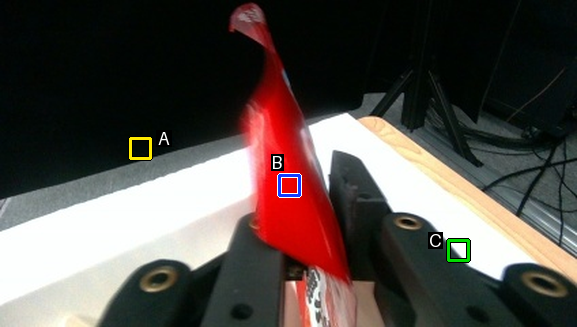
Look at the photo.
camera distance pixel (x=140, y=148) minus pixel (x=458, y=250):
0.9 m
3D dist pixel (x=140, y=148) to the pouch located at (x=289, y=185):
1.3 m
